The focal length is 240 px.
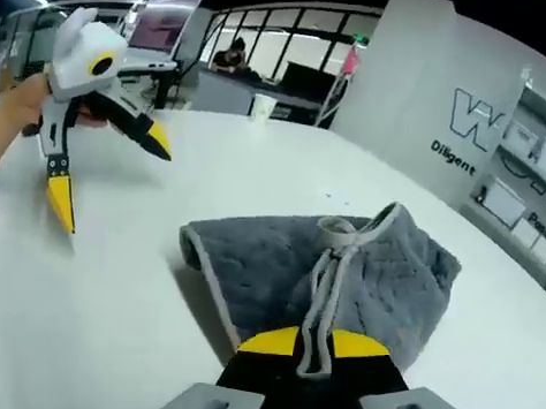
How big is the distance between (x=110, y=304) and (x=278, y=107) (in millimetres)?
2405

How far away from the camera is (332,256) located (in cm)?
15.8

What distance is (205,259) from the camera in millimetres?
163

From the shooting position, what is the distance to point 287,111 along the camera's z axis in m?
2.404

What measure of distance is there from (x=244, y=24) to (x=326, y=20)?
7.462 ft

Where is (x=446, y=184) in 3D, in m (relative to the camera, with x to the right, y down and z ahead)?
(1.729, -0.224, 1.999)

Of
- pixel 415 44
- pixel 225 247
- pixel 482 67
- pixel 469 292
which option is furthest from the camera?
pixel 415 44

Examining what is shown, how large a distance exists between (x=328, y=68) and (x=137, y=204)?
153.00 inches

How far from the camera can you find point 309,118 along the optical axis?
264.1 cm

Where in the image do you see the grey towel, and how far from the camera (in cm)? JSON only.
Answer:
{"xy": [316, 277], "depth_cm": 14.2}

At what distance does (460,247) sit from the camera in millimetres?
437

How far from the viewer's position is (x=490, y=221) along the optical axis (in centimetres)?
133.7

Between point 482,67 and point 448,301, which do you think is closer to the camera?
point 448,301

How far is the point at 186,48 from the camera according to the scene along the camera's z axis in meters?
4.952

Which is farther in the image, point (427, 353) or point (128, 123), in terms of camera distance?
point (128, 123)

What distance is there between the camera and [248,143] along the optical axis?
534mm

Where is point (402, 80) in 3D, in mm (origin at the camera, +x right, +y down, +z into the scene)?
(1316, -1355, 2070)

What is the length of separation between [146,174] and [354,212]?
33.4cm
